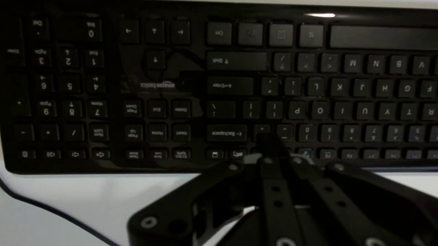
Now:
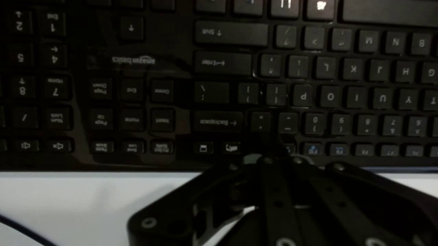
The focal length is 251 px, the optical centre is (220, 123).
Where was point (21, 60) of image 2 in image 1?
[70, 88]
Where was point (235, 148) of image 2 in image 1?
[241, 154]
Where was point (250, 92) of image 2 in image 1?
[253, 108]
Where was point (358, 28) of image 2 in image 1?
[343, 53]
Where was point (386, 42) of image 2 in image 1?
[368, 64]
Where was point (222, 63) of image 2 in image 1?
[229, 85]
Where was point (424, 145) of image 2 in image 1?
[401, 149]
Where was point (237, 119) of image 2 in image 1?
[242, 131]
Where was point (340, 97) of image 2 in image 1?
[329, 110]
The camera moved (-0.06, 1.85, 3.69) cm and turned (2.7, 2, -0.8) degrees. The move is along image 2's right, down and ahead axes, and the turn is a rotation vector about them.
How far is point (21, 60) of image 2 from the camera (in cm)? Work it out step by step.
In image 1: (70, 88)
Lens distortion: small
Without the rotation = (70, 88) rotated by (-2.7, -2, 0.8) degrees = (59, 97)
Disparity in x = 59 − 21 = 38 px
Pixels from centre = 59 − 220 = -161 px
Depth = (focal length × move right − pixels from centre × move ahead) / disparity = (251 × (-0.06) − (-161) × 3.69) / 38 = (-15.06 − (-594.09)) / 38 = 579.03 / 38 = 15.2 cm
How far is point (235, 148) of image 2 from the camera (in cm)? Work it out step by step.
In image 1: (241, 154)
Lens distortion: small
Without the rotation = (241, 154) rotated by (-2.7, -2, 0.8) degrees = (232, 166)
Disparity in y = 166 − 148 = 18 px
Pixels from centre = 166 − 123 = 43 px
Depth = (focal length × move down − pixels from centre × move ahead) / disparity = (251 × 1.85 − 43 × 3.69) / 18 = (464.35 − 158.67) / 18 = 305.68 / 18 = 17.0 cm
